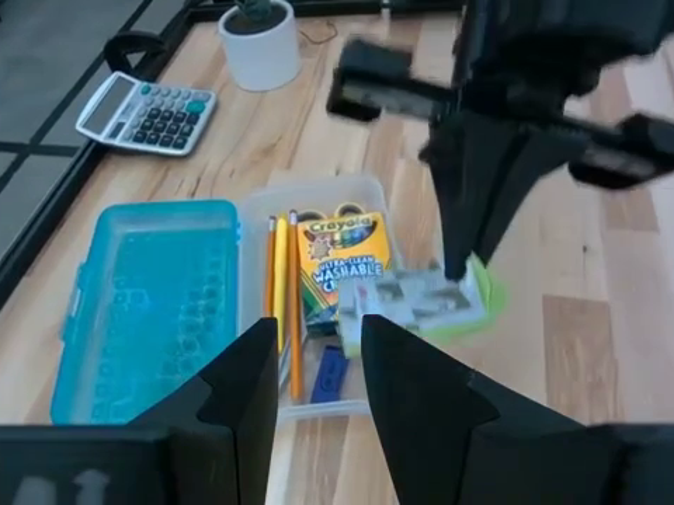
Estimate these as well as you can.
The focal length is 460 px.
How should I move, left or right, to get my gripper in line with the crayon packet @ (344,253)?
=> Right.
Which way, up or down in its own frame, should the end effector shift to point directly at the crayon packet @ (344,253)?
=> Down.
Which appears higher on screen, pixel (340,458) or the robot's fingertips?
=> The robot's fingertips.
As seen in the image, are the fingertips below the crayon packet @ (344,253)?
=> Yes.
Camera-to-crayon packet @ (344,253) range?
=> 14.6 inches.
